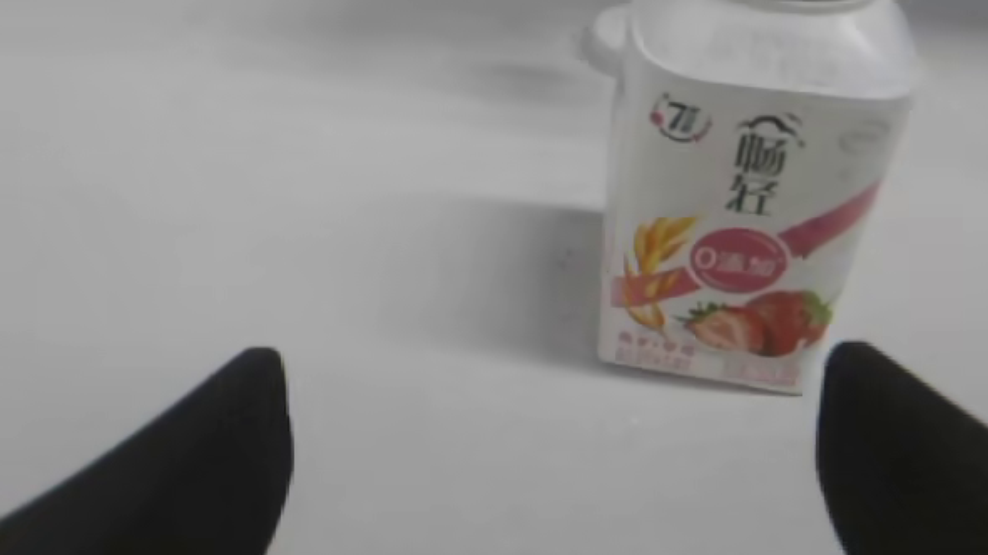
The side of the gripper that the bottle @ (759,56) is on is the right.
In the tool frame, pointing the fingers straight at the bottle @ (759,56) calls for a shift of 4.5 centimetres right and 3.3 centimetres up.
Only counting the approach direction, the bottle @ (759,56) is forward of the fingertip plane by 7.5 centimetres.
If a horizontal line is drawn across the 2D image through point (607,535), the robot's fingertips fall above it.
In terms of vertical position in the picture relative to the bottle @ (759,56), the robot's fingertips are further down.
